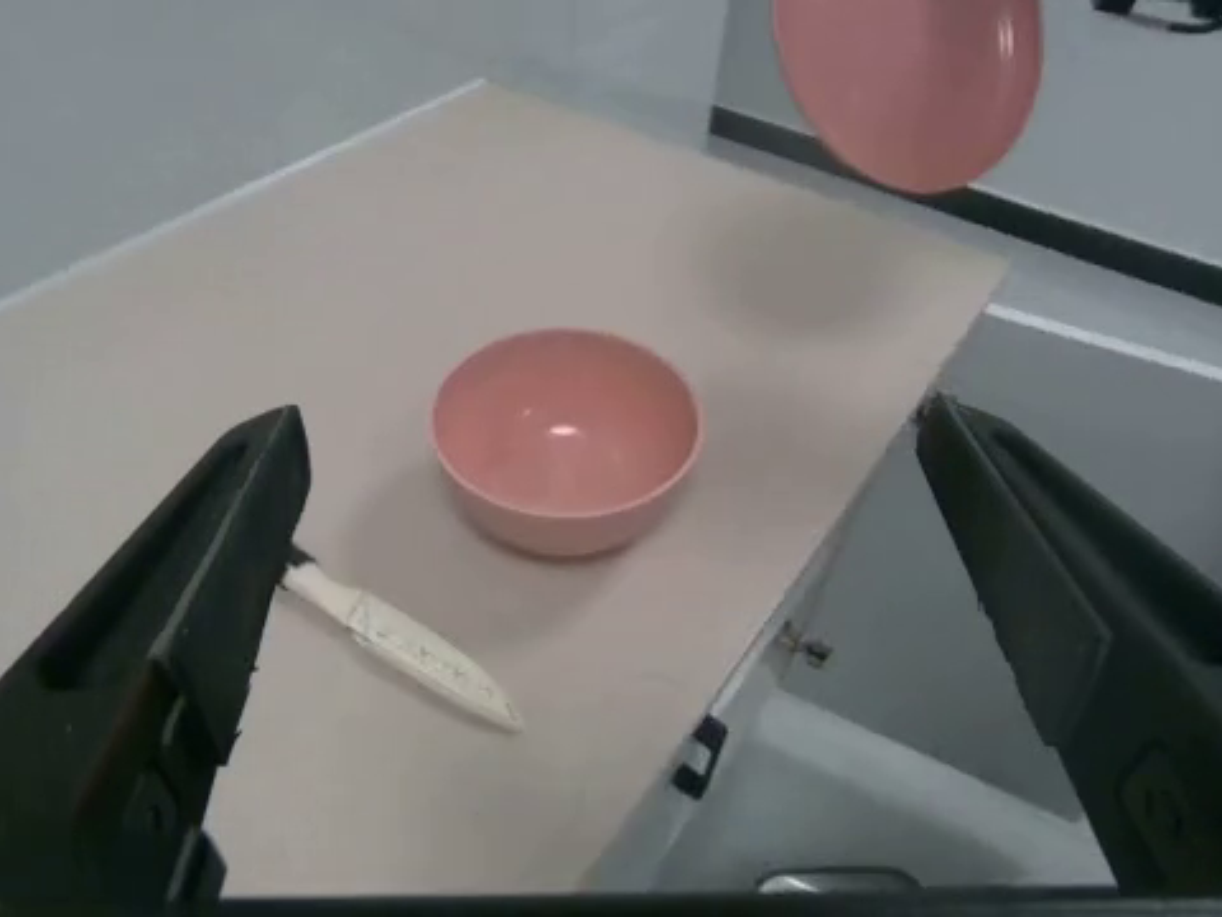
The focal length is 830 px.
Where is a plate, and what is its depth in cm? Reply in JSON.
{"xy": [905, 92], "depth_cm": 42.0}
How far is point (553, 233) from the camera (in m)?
0.740
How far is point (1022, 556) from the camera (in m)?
0.098
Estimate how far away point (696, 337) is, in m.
0.624
